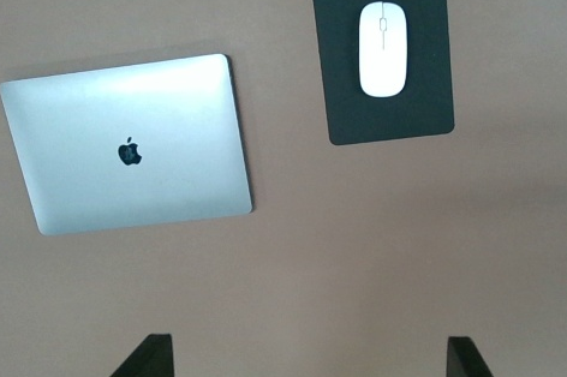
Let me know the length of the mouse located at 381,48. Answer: 0.111 meters or so.
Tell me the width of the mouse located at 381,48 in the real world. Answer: Approximately 0.057 meters.
